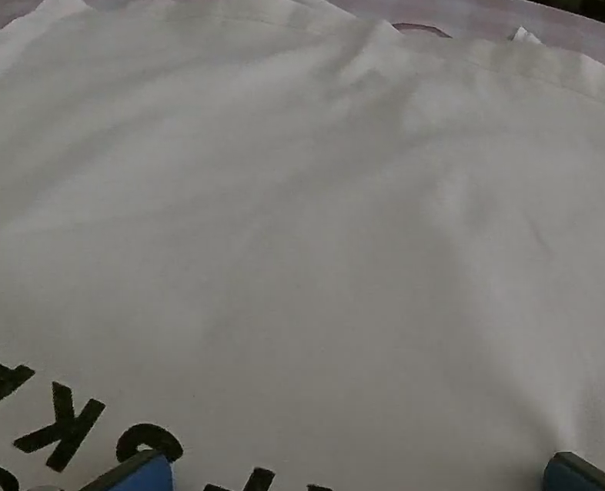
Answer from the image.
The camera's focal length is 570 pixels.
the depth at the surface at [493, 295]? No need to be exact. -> roughly 7 inches
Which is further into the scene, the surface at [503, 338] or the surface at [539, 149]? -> the surface at [539, 149]
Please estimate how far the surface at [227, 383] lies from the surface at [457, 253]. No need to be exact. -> roughly 4 inches
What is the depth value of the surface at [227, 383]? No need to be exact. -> roughly 7 inches
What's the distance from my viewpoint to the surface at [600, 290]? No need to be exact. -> roughly 7 inches
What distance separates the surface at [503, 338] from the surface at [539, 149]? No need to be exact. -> roughly 5 inches
